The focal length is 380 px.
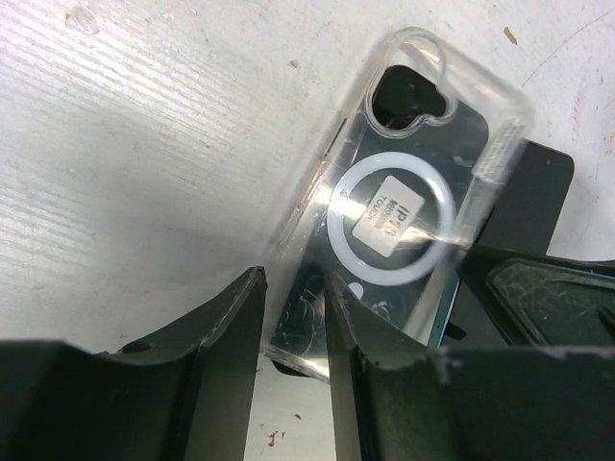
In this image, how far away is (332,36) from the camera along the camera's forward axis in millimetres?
152

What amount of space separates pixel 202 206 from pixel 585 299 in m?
0.141

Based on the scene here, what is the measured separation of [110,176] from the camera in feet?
0.422

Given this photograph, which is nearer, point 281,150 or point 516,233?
point 281,150

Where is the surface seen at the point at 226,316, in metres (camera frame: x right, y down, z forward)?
(-0.020, 0.021, 0.095)

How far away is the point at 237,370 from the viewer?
9.4 cm

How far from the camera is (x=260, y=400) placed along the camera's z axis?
18.1 centimetres

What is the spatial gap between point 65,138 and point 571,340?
18.0 centimetres

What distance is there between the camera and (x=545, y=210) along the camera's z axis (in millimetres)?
227

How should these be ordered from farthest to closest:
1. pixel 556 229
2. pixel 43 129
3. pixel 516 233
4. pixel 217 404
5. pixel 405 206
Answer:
pixel 556 229
pixel 516 233
pixel 405 206
pixel 43 129
pixel 217 404

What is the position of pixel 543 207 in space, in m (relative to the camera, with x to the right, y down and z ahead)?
(0.143, -0.016, 0.226)

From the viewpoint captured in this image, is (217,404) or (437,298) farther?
(437,298)

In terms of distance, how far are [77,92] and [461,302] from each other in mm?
205

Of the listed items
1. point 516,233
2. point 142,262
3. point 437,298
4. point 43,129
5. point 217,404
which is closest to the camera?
point 217,404

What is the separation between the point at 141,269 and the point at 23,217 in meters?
0.040

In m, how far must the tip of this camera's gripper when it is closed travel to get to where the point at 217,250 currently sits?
0.032

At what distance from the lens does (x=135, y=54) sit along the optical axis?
123mm

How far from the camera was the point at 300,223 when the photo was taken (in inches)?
6.41

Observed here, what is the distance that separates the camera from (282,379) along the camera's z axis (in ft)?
0.600

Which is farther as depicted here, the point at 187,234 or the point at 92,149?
the point at 187,234

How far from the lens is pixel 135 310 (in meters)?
0.144

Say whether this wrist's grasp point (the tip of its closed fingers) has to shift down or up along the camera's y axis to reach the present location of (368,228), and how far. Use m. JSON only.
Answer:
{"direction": "up", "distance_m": 0.020}

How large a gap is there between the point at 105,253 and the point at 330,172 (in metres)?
0.092

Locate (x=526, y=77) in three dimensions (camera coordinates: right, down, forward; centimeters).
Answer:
(12.2, -8.7, 20.6)

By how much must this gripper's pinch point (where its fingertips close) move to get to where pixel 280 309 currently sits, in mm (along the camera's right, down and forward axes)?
(-6, 15, 16)

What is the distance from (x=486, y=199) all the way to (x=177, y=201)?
0.140 metres

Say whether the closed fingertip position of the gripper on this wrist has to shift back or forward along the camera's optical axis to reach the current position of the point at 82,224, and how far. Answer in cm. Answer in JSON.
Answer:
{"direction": "back", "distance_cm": 2.1}
